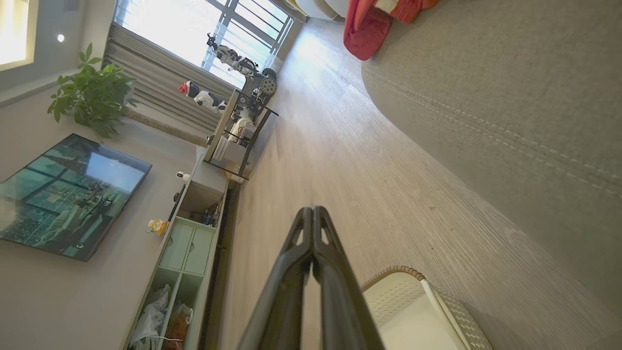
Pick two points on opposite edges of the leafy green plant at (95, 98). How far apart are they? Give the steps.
Real size ≈ 82.6 cm
Endpoints: (65, 76), (120, 117)
Size in the image = √((120 - 65)² + (117 - 76)²) = 69 px
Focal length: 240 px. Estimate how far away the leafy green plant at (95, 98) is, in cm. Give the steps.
Depth = focal length · real size / size in the image = 240 · 82.6 / 69 = 287.3 cm
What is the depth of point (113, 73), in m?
2.979
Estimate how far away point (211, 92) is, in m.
3.494
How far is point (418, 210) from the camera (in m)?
0.609
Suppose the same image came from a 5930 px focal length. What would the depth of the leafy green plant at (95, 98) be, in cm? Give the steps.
Depth = focal length · real size / size in the image = 5930 · 82.6 / 69 = 7098.8 cm
